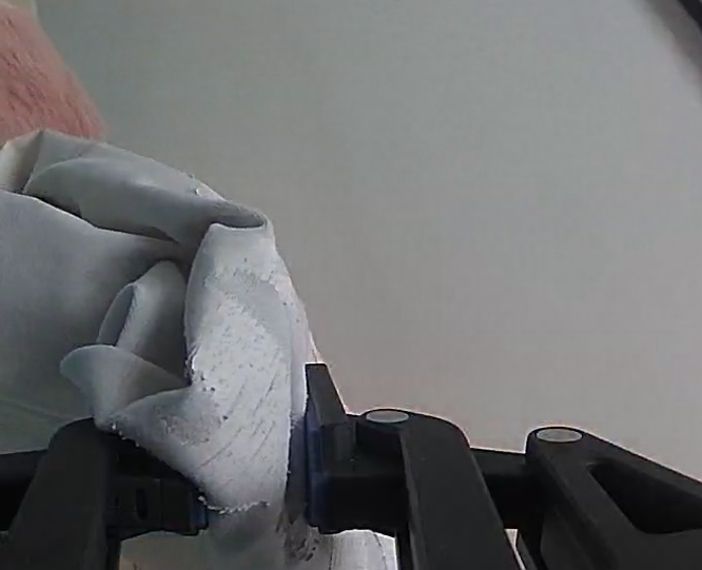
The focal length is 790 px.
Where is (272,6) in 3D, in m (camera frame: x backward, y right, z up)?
(-0.887, -0.090, 0.328)

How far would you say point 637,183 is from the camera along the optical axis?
684 mm

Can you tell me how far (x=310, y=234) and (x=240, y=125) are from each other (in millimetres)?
163

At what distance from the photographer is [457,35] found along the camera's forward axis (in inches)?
31.57

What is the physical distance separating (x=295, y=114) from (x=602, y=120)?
31.5 centimetres

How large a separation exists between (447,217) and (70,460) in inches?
25.32

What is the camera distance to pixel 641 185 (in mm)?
683

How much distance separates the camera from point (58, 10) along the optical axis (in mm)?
987

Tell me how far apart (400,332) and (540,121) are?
0.816 ft

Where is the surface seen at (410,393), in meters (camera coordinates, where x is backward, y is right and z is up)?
(-0.650, 0.050, -0.090)

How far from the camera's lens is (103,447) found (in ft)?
0.311

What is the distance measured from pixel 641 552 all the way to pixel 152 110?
2.816 feet

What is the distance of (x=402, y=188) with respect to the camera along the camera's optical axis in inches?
29.12

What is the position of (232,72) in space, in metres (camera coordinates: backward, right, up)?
(-0.857, -0.132, 0.239)

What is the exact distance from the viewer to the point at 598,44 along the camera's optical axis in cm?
75.6

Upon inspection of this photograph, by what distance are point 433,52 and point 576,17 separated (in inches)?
6.30

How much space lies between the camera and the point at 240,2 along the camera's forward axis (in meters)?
0.901

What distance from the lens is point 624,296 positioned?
64.5cm
